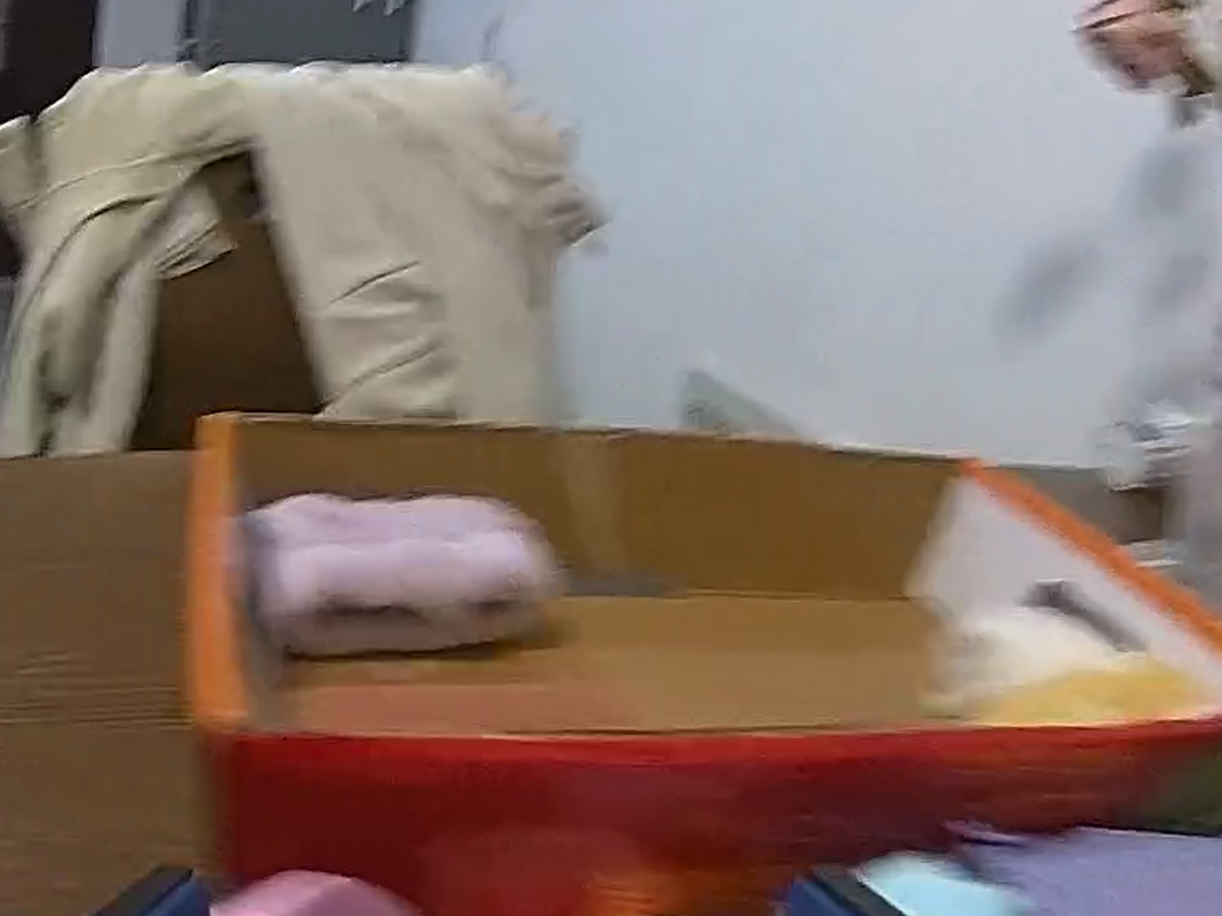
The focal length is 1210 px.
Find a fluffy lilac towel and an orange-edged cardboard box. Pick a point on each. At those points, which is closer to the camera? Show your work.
Fluffy lilac towel: at (421, 572), depth ~ 40.7 cm
Orange-edged cardboard box: at (619, 798), depth ~ 26.4 cm
Depths: 26.4 < 40.7
Answer: orange-edged cardboard box
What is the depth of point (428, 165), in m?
1.070
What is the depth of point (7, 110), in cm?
399.9
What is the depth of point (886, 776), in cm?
27.9
